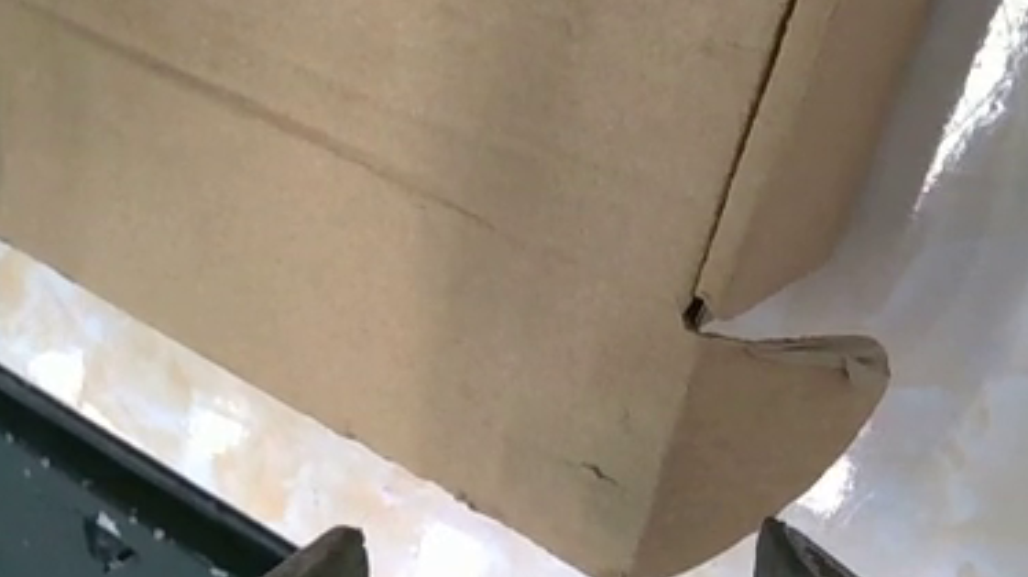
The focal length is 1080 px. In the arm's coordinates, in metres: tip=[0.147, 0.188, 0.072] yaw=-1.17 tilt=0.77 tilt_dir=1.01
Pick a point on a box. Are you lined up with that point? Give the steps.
Box: pixel (430, 67)
Going straight down, the gripper lands at: (606, 516)
Gap right in the image ~ -0.028 m
Gap up in the image ~ 0.064 m
Image right, in the arm's axes = (cos(yaw), sin(yaw)) = (cos(-1.17), sin(-1.17)) = (0.390, -0.921)
Image up, in the arm's axes = (-sin(yaw), cos(yaw)) = (0.921, 0.390)
Move = gap right * image right + gap up * image up = -0.028 * (0.390, -0.921) + 0.064 * (0.921, 0.390) = (0.048, 0.051) m
New position = tip + move = (0.147, 0.188) + (0.048, 0.051) = (0.195, 0.239) m
Distance to move = sqrt(0.048**2 + 0.051**2) = 0.070 m
Lined up (within 0.02 m)? 0.070 >= 0.02, so no
